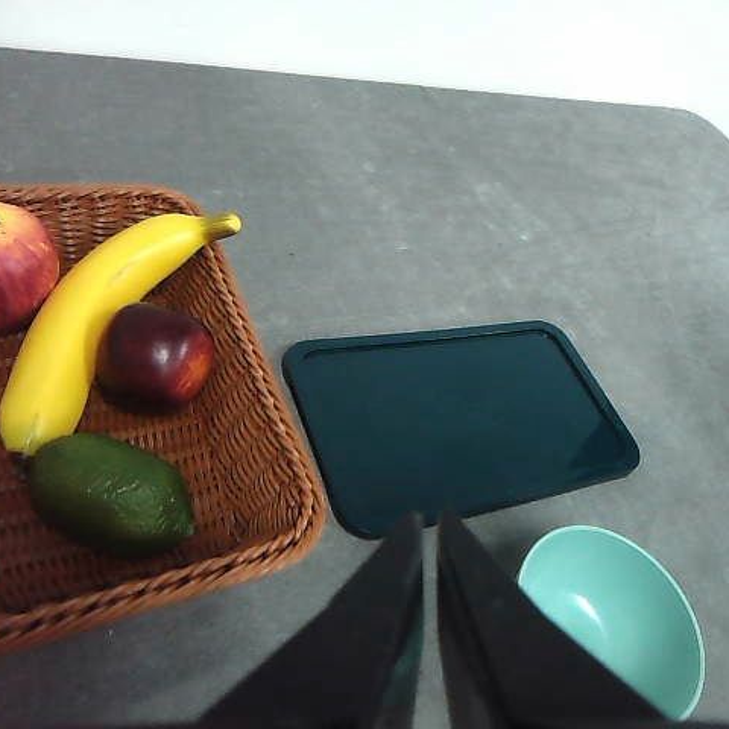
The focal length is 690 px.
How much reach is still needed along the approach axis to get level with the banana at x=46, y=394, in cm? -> 24.5
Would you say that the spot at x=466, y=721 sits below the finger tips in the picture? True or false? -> True.
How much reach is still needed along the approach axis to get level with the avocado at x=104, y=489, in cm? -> 19.5
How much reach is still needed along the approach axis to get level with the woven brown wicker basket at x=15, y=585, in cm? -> 18.2
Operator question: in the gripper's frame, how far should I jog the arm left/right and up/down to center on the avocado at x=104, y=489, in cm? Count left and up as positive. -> +16.3, -10.7
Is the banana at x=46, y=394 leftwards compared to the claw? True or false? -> True.
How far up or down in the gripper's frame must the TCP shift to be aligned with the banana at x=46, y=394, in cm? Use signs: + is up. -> -7.7
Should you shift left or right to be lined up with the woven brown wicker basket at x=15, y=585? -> left
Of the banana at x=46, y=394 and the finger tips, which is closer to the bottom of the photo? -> The finger tips.
